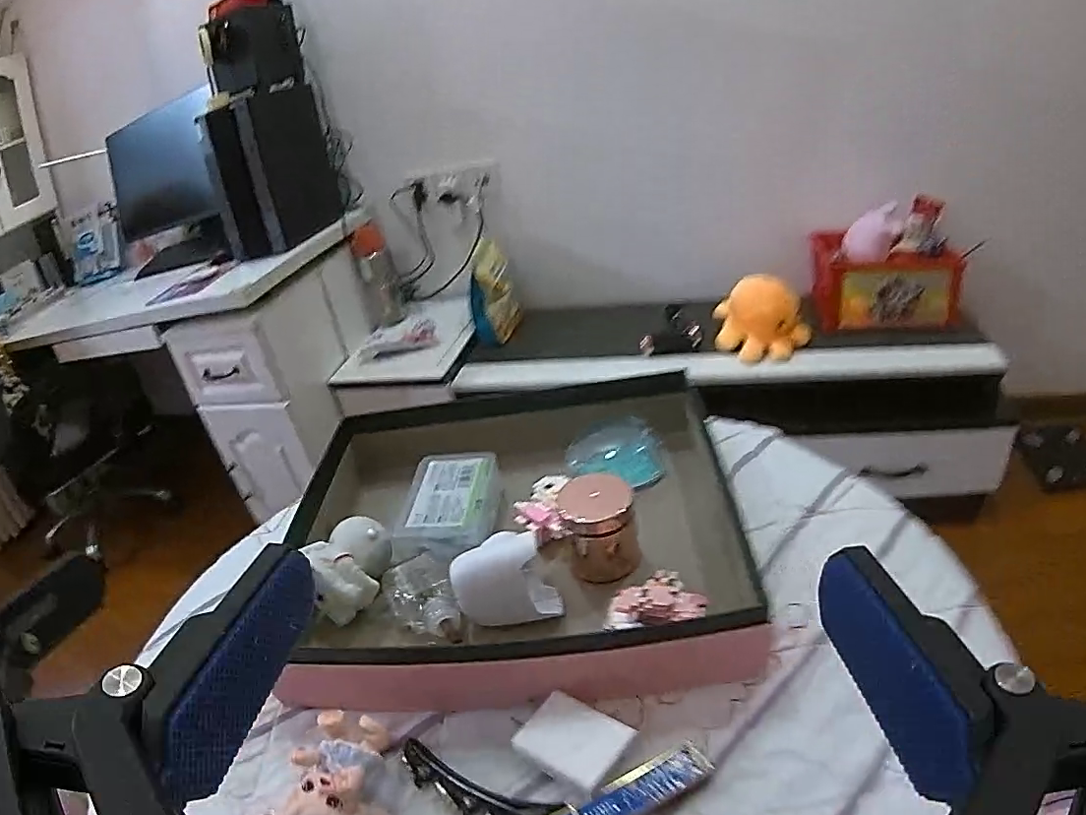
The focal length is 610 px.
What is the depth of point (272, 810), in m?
0.216
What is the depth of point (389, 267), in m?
1.491
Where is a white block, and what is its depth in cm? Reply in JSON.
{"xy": [575, 742], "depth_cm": 25.0}
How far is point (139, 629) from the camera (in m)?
1.227
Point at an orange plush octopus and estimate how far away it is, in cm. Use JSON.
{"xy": [761, 321], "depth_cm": 115.0}
